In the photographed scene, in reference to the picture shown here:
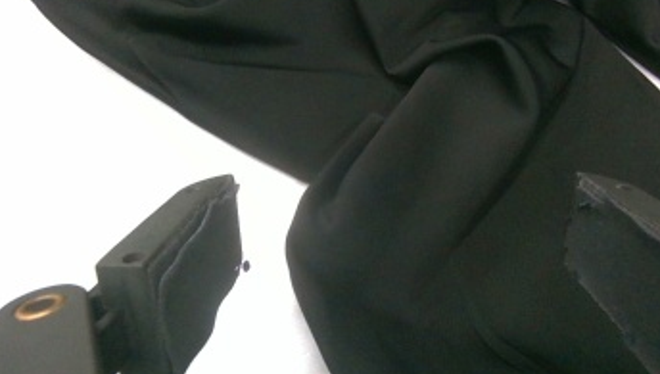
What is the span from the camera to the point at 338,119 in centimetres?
17.6

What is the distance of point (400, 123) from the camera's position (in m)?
0.160

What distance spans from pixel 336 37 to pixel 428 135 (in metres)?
0.070

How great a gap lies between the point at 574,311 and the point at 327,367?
0.083 meters

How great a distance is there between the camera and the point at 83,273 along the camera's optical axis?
14.9cm

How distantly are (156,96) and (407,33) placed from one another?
117 millimetres

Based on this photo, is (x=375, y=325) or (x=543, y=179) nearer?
(x=375, y=325)

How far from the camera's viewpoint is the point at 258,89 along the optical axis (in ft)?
0.601

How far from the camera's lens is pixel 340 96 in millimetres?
181

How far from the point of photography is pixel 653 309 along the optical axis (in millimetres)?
66

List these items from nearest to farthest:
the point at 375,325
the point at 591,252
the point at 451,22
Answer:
the point at 591,252, the point at 375,325, the point at 451,22

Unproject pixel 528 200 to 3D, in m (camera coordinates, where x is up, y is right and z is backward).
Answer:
(-0.005, 0.076, -0.154)

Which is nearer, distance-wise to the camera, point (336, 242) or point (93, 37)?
point (336, 242)

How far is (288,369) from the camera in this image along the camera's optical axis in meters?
0.133

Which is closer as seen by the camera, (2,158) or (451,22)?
(2,158)

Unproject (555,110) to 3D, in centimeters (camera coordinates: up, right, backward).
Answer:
(3.4, 9.9, -17.5)

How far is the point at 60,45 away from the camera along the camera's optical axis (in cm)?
20.1

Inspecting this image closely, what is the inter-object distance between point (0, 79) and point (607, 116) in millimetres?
267

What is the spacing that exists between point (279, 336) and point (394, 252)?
0.046m

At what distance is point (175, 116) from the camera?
0.180 metres

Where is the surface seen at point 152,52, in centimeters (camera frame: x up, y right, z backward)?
(6.0, -7.9, -19.0)

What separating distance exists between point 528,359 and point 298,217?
0.085m

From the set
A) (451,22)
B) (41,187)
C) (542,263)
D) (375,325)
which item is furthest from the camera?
(451,22)
